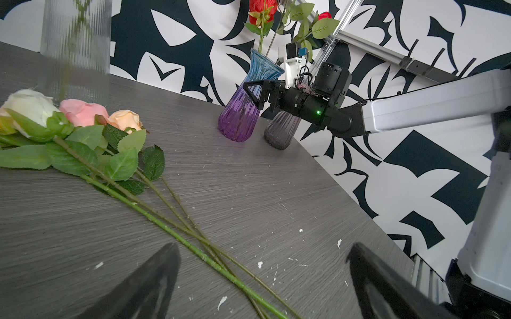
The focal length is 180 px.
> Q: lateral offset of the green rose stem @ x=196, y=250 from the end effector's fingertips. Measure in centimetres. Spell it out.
nine centimetres left
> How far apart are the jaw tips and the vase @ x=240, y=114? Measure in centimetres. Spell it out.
forty-two centimetres
